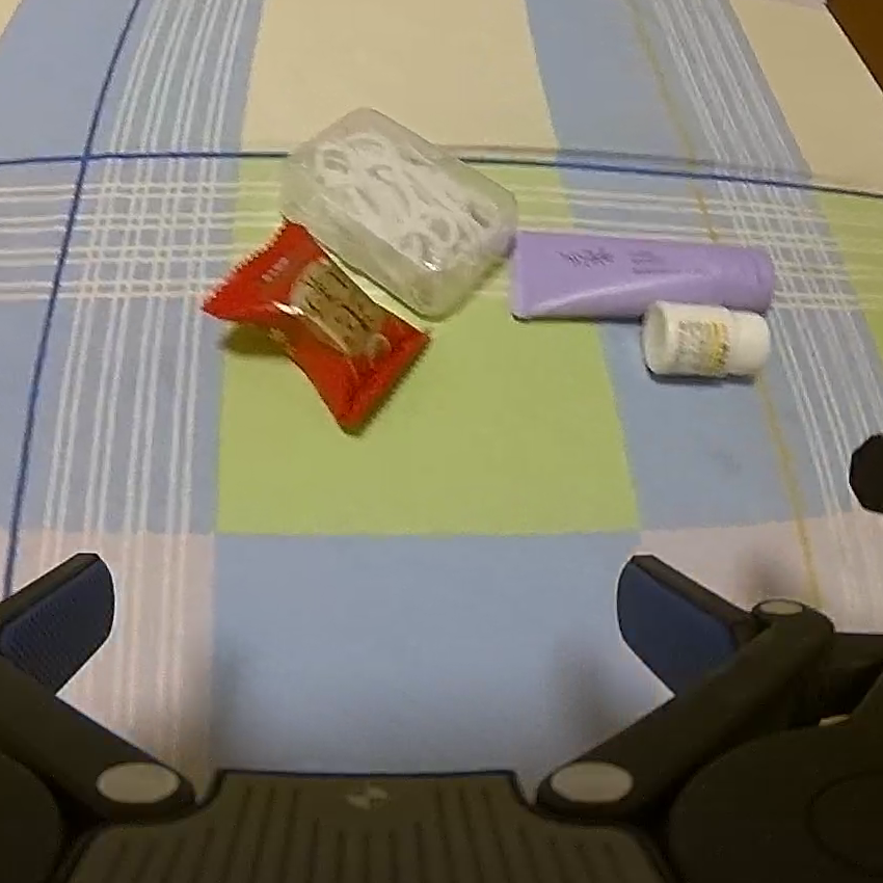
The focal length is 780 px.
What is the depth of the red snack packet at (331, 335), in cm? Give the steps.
Actual size ≈ 6.8 cm
Endpoints: (245, 261), (391, 386)
Apparent size = √((391 - 245)² + (386 - 261)²) = 192 px
Distance from the camera = focal length · actual size / apparent size = 780 · 6.8 / 192 = 27.6 cm
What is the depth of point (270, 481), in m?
0.260
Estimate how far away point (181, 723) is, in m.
0.219
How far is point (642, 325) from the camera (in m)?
0.301
